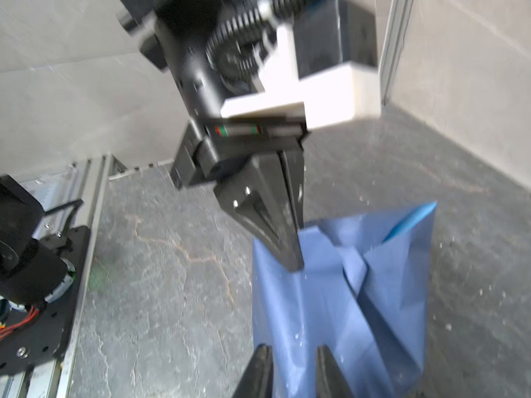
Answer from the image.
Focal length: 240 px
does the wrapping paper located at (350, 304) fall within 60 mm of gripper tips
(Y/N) Y
